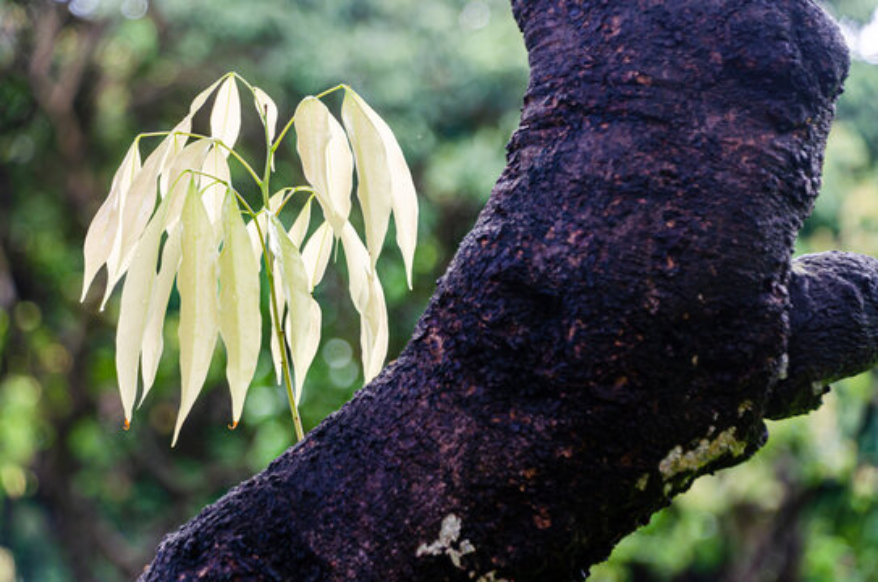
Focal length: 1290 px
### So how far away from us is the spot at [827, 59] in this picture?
0.639 meters

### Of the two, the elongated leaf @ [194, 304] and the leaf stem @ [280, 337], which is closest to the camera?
The elongated leaf

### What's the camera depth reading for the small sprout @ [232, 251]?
0.704 meters

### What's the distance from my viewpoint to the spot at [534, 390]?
0.615 meters

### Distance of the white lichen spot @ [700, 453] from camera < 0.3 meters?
Nope

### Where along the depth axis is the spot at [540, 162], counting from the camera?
0.639 meters

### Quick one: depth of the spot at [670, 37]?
0.626 meters

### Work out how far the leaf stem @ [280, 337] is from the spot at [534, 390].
0.254 meters

